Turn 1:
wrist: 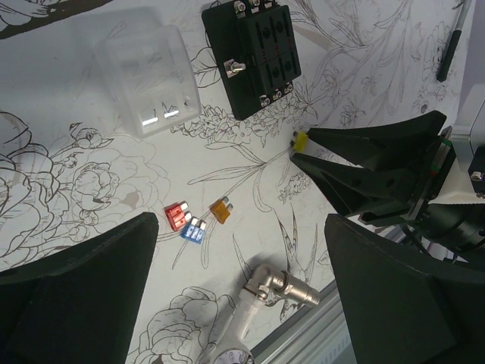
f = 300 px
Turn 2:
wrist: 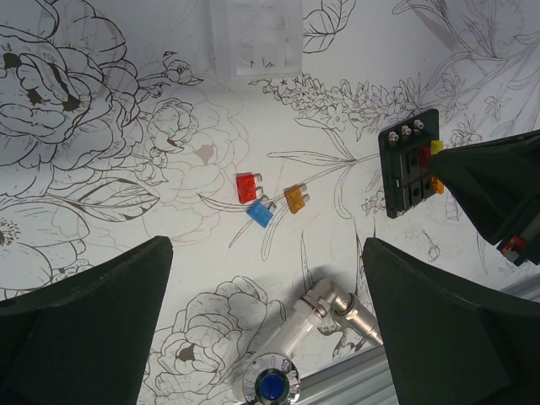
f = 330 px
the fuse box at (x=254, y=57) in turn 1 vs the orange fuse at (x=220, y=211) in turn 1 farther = orange fuse
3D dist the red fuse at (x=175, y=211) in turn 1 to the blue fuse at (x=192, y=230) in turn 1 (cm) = 2.4
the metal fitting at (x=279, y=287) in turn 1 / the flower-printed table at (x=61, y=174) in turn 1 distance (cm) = 22.3
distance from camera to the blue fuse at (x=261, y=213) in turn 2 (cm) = 24.3
